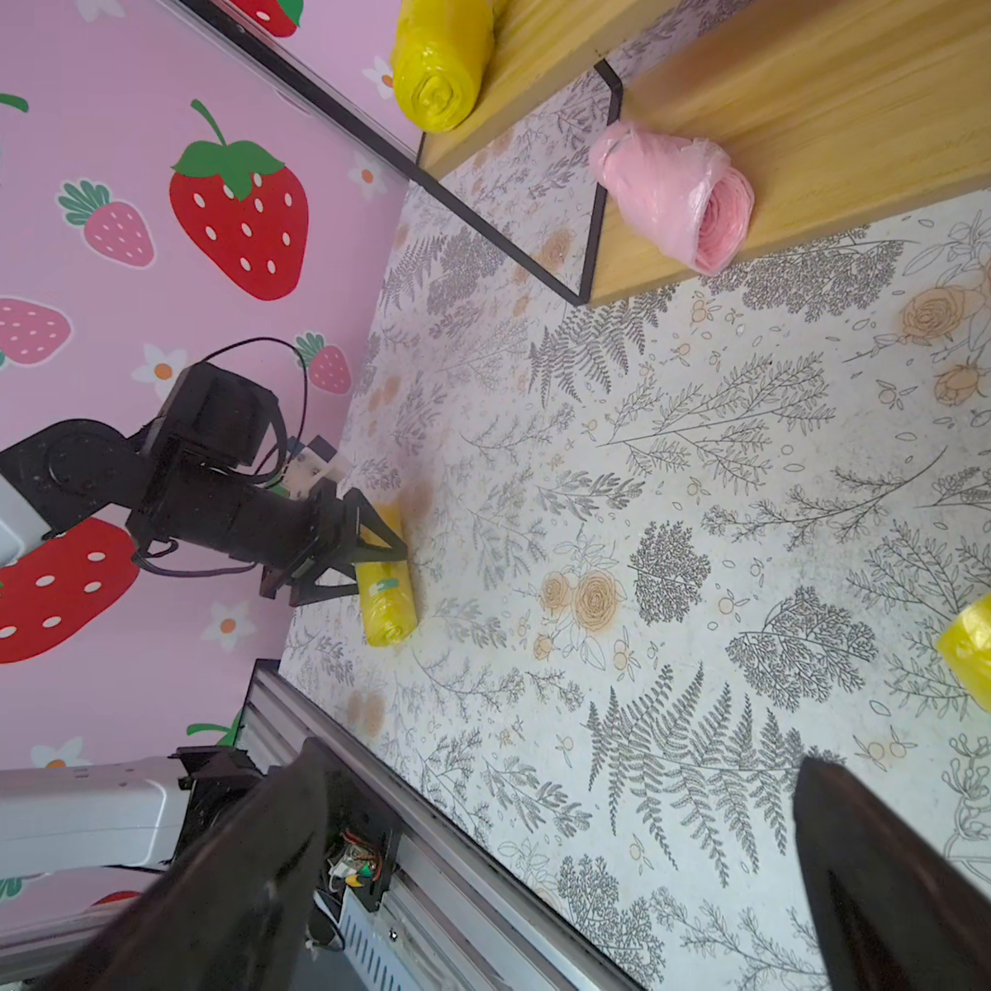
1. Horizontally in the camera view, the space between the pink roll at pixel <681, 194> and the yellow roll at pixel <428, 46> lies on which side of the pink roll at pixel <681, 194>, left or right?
left
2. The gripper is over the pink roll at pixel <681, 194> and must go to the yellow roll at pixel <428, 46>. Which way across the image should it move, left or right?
left
